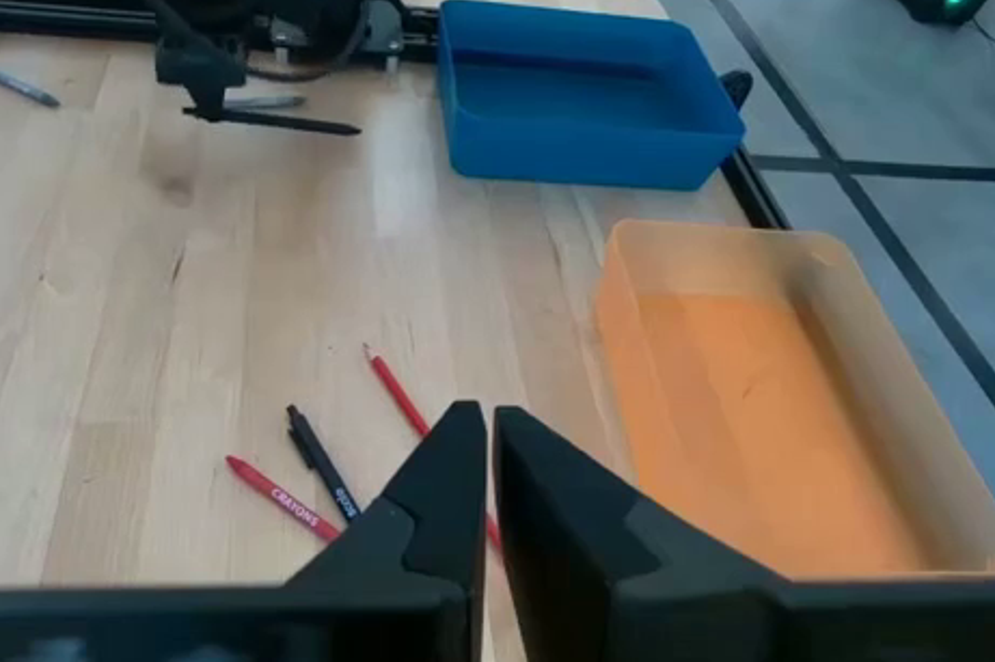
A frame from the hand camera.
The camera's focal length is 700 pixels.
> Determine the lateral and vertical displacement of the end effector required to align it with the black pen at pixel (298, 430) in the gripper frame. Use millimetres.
Left: 92 mm, then down: 160 mm.
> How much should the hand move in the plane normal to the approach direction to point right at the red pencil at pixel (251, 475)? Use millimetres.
Left: 116 mm, then down: 175 mm.
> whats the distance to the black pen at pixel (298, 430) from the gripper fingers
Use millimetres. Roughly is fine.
336 mm.
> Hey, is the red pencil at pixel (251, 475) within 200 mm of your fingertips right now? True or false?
False.
